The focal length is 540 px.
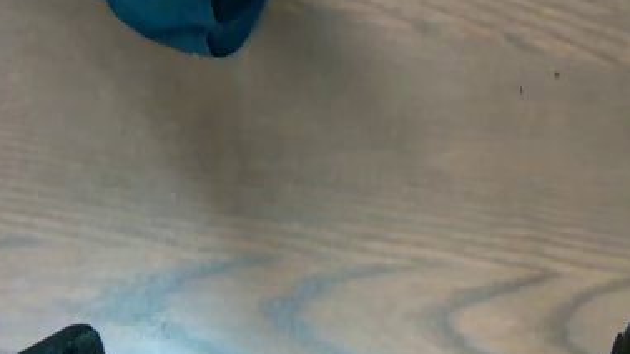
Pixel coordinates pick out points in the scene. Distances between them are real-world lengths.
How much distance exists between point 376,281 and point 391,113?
12.4 centimetres

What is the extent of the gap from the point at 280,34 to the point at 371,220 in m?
0.151

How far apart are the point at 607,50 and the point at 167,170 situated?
14.83 inches

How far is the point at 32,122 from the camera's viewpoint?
14.14 inches

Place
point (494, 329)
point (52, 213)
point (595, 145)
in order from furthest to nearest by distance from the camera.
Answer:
point (595, 145)
point (494, 329)
point (52, 213)

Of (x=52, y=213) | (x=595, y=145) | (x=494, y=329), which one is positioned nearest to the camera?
(x=52, y=213)

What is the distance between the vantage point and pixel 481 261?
395 millimetres

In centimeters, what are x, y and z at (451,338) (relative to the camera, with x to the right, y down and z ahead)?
(9.8, 11.5, 38.2)

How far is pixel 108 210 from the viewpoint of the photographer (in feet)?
1.175

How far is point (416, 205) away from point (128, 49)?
0.229 meters

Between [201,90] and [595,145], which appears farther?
[595,145]

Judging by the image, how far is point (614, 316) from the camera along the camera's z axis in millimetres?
407

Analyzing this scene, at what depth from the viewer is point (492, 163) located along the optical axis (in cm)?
41.0

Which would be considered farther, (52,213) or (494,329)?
(494,329)

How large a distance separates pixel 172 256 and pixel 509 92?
28.3 cm

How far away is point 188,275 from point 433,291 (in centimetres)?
16.9

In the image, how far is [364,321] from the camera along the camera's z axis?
374 millimetres

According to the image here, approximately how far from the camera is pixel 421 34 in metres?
0.418

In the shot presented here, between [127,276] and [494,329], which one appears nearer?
[127,276]

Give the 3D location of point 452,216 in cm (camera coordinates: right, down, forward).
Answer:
(10.3, 3.0, 39.7)

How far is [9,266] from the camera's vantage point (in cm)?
34.3

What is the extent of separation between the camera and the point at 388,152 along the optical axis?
0.397 m

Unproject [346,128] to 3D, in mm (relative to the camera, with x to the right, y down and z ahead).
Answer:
(24, -35, 394)
